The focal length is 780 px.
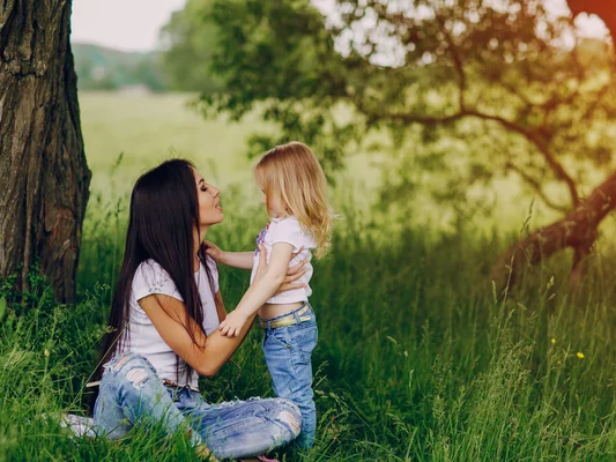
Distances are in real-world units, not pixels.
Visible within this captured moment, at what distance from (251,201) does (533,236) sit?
541 cm

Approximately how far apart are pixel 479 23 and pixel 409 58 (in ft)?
2.13

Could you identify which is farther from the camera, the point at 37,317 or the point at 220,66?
the point at 220,66

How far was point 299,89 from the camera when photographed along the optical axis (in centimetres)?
668

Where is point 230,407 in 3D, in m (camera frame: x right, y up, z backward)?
(-0.32, -0.73, -3.23)

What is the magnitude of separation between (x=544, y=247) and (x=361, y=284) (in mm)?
1225

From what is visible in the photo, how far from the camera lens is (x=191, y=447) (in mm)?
2825

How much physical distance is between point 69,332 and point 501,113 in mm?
5039

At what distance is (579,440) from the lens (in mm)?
3325

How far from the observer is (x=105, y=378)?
3039mm

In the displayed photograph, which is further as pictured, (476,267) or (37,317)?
(476,267)

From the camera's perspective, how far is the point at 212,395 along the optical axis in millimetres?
3631

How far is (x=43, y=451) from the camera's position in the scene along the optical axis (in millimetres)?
2636

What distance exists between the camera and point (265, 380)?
371 centimetres

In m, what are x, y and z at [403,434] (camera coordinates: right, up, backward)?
(0.43, -0.91, -3.49)

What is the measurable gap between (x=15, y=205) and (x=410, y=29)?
12.4 feet

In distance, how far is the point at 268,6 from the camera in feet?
21.8

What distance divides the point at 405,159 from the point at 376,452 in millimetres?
4453

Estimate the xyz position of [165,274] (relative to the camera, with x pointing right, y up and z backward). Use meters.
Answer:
(-0.57, -0.17, -3.13)

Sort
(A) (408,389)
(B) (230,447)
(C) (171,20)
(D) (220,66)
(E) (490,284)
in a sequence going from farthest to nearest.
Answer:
(C) (171,20) > (D) (220,66) > (E) (490,284) > (A) (408,389) > (B) (230,447)

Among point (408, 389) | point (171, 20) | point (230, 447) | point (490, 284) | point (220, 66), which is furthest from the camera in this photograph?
point (171, 20)

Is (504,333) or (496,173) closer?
(504,333)

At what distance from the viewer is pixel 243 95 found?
661cm
